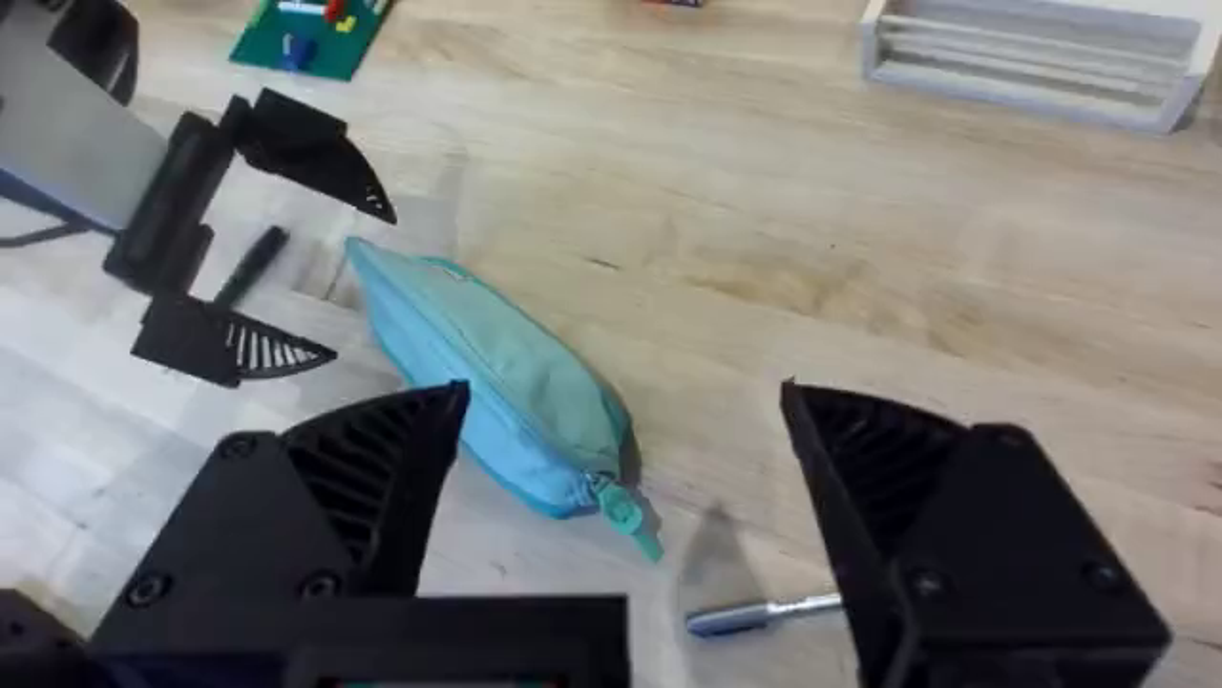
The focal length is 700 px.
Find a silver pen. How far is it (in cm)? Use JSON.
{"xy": [766, 616], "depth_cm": 37.3}
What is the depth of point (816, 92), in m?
0.488
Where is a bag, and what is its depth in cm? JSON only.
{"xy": [508, 383], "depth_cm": 37.2}
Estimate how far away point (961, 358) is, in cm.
39.7
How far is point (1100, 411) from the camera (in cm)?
36.8
